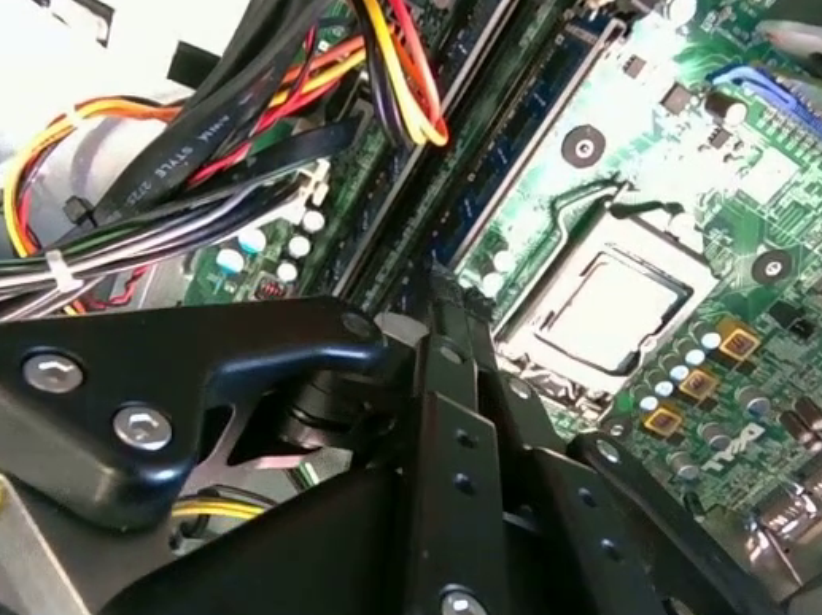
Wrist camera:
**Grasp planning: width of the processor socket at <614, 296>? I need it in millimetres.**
55 millimetres

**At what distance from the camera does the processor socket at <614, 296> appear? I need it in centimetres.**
19.2 centimetres

